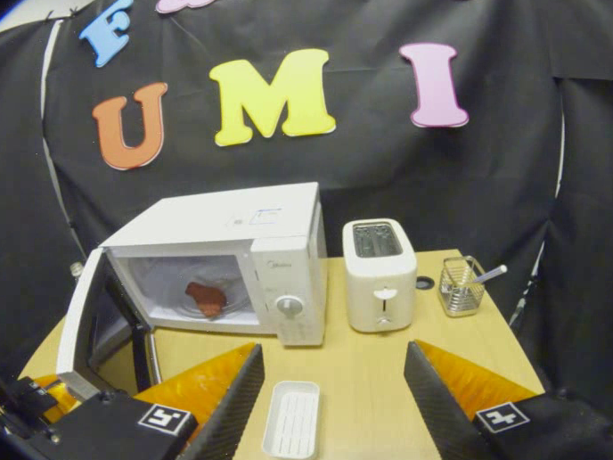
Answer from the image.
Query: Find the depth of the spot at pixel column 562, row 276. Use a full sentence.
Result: Seen from the camera, the spot at pixel column 562, row 276 lies at a depth of 67.6 cm.
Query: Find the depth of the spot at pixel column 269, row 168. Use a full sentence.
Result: Seen from the camera, the spot at pixel column 269, row 168 lies at a depth of 82.7 cm.
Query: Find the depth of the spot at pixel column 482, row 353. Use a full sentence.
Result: Seen from the camera, the spot at pixel column 482, row 353 lies at a depth of 39.9 cm.
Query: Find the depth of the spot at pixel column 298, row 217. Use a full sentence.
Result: Seen from the camera, the spot at pixel column 298, row 217 lies at a depth of 46.4 cm.
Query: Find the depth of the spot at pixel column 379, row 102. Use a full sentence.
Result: Seen from the camera, the spot at pixel column 379, row 102 lies at a depth of 71.6 cm.
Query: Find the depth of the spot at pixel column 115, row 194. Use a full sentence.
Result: Seen from the camera, the spot at pixel column 115, row 194 lies at a depth of 88.5 cm.
